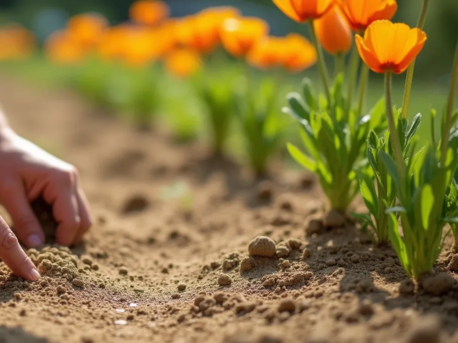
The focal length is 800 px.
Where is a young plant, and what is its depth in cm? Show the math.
Position in the image: (331, 140)
Edge pixels: (308, 79), (345, 211)
Span in pixels = √((345 − 308)² + (211 − 79)²) = 137 px
True span ≈ 12.4 cm
Distance from the camera = focal length × true span ÷ span in pixels = 800 × 12.4 ÷ 137 = 72.4 cm
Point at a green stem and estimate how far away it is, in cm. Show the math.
Position in the image: (395, 133)
Edge pixels: (386, 71), (404, 200)
Span in pixels = √((404 − 386)² + (200 − 71)²) = 130 px
True span ≈ 9.3 cm
Distance from the camera = focal length × true span ÷ span in pixels = 800 × 9.3 ÷ 130 = 57.2 cm
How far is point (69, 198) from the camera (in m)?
0.741
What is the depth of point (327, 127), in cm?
69.8
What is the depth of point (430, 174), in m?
0.563
